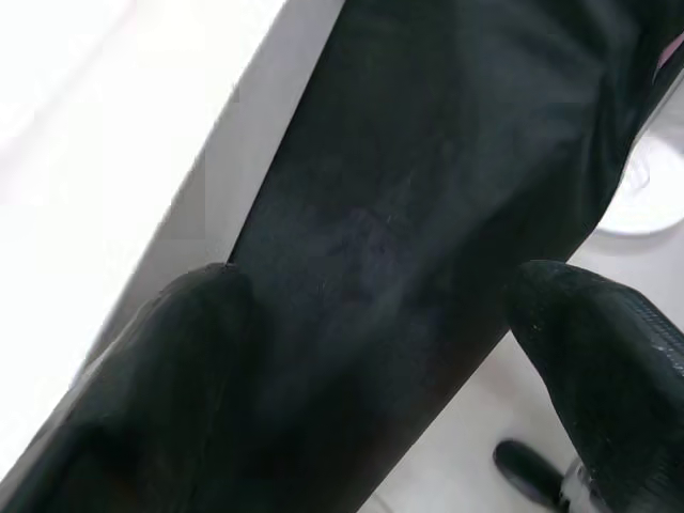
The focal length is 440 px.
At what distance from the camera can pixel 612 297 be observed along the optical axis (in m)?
0.072

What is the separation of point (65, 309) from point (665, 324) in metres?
0.108

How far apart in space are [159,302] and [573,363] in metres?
0.073

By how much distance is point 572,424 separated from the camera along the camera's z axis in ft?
0.248

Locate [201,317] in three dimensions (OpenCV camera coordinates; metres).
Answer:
(-0.025, 0.011, 0.075)

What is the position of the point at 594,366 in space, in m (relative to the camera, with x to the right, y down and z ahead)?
(0.041, 0.018, 0.071)

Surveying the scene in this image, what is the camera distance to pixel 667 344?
62mm

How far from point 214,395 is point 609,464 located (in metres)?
0.065

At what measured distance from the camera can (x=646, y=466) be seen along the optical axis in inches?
2.39

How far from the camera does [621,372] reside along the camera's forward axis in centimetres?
6.5

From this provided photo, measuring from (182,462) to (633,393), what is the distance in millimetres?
69

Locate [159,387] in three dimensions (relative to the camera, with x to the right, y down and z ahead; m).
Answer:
(-0.027, 0.019, 0.062)

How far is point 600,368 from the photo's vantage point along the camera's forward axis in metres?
0.070

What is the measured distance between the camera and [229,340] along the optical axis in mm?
82

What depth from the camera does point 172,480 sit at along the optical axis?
64 mm

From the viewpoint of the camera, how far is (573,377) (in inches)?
2.98
